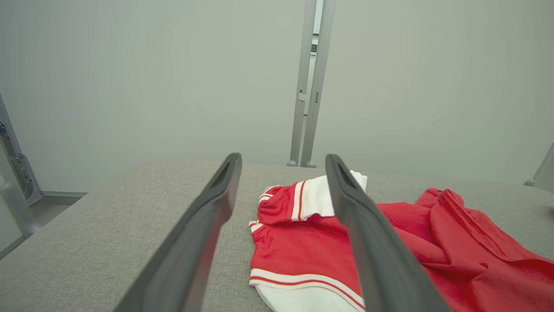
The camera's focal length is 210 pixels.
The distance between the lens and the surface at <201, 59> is 66 cm.
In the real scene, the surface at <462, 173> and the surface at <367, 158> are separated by 40 cm, point to point.
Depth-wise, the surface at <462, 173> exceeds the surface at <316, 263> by 58 cm.
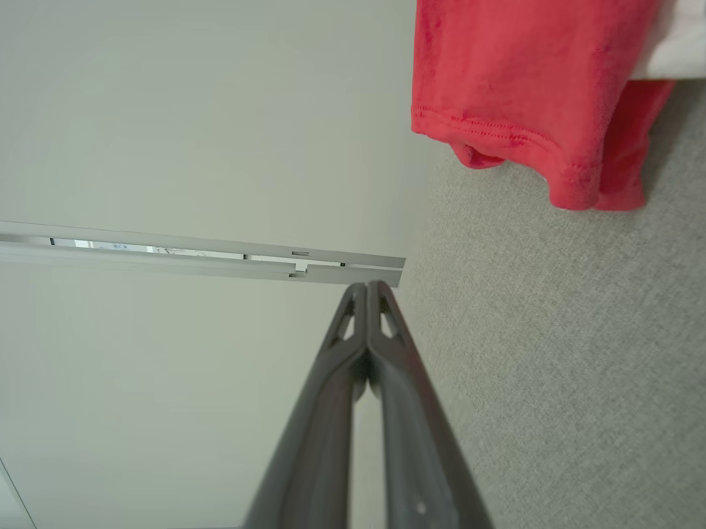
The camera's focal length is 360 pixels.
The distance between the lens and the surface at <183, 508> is 123 cm.
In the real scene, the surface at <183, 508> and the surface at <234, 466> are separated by 32 cm, point to point.
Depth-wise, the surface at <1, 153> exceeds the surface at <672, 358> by 50 cm.
